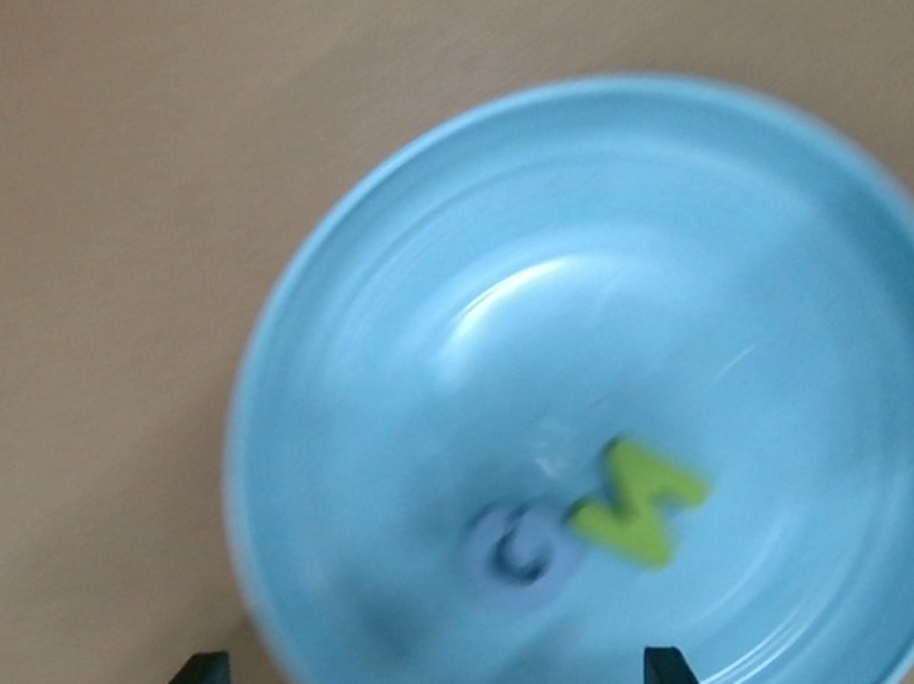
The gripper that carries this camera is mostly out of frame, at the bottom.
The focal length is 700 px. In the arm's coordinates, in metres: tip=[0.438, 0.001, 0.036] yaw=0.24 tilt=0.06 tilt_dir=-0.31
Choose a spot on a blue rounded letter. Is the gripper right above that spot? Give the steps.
Blue rounded letter: pixel (520, 543)
Spot straight below the gripper: (438, 599)
Offset right in the picture ≈ 0.023 m
Offset up in the picture ≈ 0.016 m
Picture right, in the arm's axes = (cos(yaw), sin(yaw)) = (cos(0.24), sin(0.24)) = (0.971, 0.238)
Picture up, in the arm's axes = (-sin(yaw), cos(yaw)) = (-0.238, 0.971)
Move = offset right × picture right + offset up × picture up = 0.023 × (0.971, 0.238) + 0.016 × (-0.238, 0.971) = (0.019, 0.021) m
Target = tip + move = (0.438, 0.001) + (0.019, 0.021) = (0.457, 0.022) m
Length of the move = √(0.019² + 0.021²) = 0.028 m
Lined up (within 0.02 m)? 0.028 ≥ 0.02, so no
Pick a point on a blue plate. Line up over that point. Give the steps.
Blue plate: pixel (442, 277)
Spot straight below the gripper: (438, 599)
Offset right in the picture ≈ 0.002 m
Offset up in the picture ≈ 0.090 m
Picture right, in the arm's axes = (cos(yaw), sin(yaw)) = (cos(0.24), sin(0.24)) = (0.971, 0.238)
Picture up, in the arm's axes = (-sin(yaw), cos(yaw)) = (-0.238, 0.971)
Move = offset right × picture right + offset up × picture up = 0.002 × (0.971, 0.238) + 0.090 × (-0.238, 0.971) = (-0.019, 0.088) m
Target = tip + move = (0.438, 0.001) + (-0.019, 0.088) = (0.419, 0.089) m
Length of the move = √((-0.019)² + 0.088²) = 0.090 m
Lined up before moving (within 0.02 m)? 0.090 ≥ 0.02, so no
